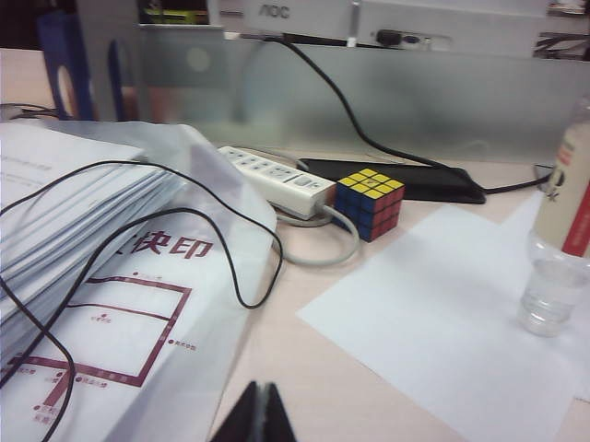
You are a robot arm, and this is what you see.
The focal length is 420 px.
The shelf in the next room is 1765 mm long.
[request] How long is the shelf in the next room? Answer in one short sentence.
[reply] The shelf in the next room is 1765 mm long.
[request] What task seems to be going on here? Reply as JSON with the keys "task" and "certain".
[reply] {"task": "possibly handling an item on the cluttered desk", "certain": false}
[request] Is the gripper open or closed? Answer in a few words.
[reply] Closed, or nearly closed.
[request] Camera distance of the plastic bag near (101, 304)?
[reply] 340 mm, roughly.
[request] how far away is the plastic bottle near (560, 241) from the camera in this shot
[reply] Around 317 mm.
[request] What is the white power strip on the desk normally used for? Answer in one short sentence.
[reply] It is used to plug several electrical devices into one power supply.
